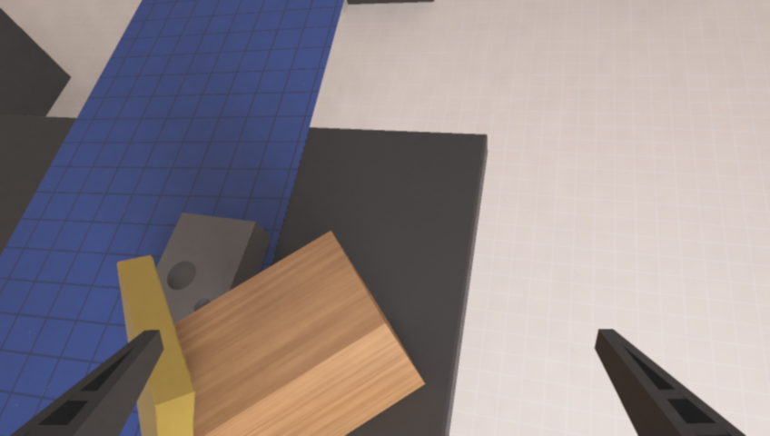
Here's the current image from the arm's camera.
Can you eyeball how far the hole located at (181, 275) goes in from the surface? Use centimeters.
0.7 centimetres.
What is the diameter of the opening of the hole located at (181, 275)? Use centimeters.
2.2 centimetres.
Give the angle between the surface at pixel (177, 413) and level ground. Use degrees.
90 deg.
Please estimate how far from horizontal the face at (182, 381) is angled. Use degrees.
32 deg.
